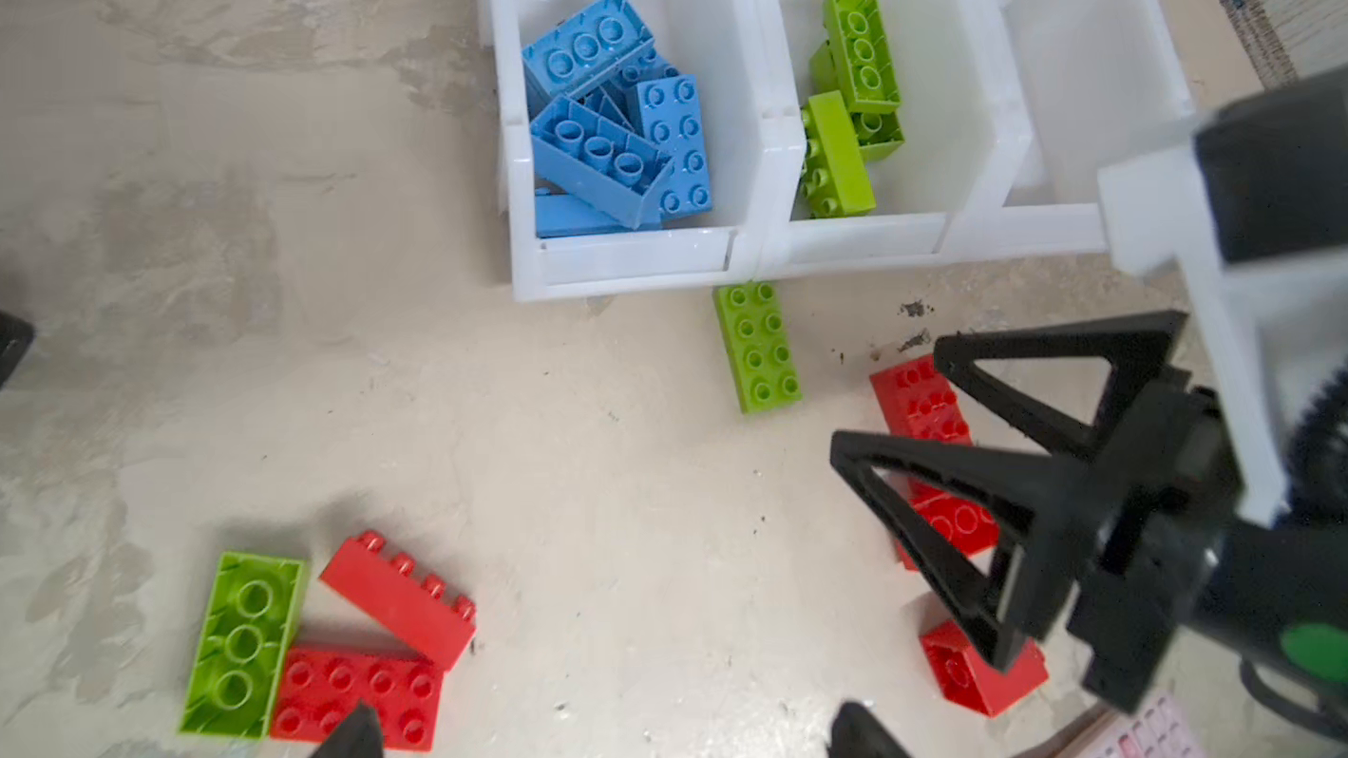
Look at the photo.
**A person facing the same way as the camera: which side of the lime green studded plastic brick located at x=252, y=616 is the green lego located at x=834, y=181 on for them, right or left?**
right

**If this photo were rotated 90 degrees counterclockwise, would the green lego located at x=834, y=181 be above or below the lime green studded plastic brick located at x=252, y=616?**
above

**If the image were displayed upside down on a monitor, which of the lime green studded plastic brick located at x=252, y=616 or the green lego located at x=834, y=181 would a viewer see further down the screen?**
the green lego

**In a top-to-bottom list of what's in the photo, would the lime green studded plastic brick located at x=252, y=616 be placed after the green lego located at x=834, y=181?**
yes

